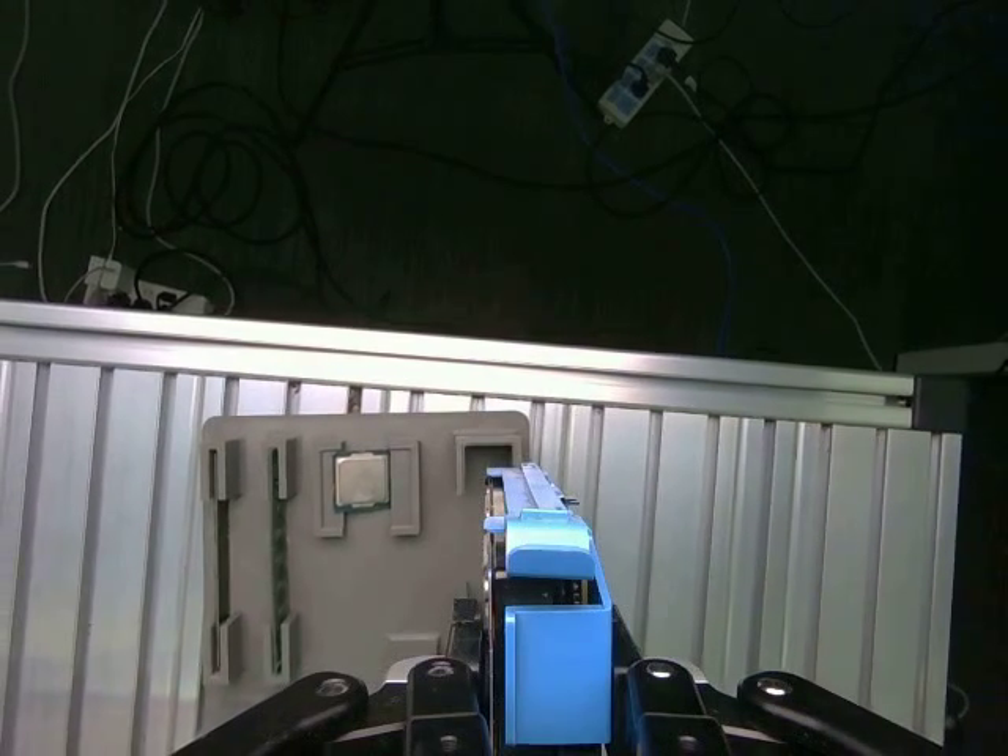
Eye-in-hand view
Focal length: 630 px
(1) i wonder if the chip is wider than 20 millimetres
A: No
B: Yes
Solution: B
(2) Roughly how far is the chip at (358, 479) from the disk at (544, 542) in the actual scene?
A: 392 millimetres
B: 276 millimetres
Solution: B
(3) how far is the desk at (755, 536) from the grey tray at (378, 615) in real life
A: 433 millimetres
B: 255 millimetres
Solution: B
